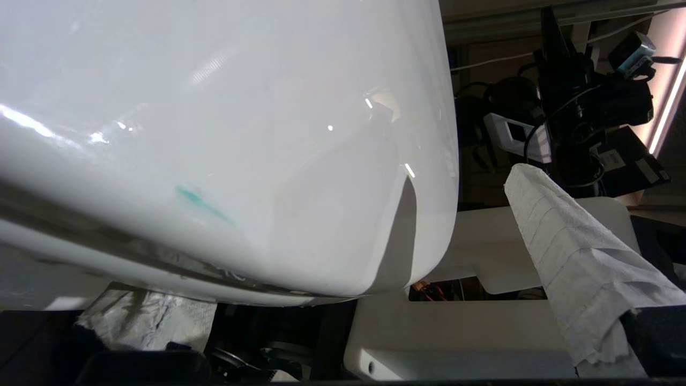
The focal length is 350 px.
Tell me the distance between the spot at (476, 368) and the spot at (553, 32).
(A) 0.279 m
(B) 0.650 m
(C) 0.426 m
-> (C) 0.426 m
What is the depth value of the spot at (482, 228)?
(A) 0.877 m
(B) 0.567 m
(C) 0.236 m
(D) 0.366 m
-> (D) 0.366 m
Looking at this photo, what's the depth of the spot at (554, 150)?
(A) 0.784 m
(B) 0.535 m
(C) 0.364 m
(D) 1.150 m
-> (B) 0.535 m
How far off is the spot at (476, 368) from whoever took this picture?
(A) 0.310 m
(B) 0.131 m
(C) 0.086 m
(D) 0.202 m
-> (A) 0.310 m
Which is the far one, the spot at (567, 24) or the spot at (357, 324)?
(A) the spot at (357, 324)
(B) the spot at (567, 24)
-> (B) the spot at (567, 24)
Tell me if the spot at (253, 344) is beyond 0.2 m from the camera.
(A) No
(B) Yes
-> (B) Yes
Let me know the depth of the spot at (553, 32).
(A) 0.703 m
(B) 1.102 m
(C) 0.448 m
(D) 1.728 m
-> (C) 0.448 m
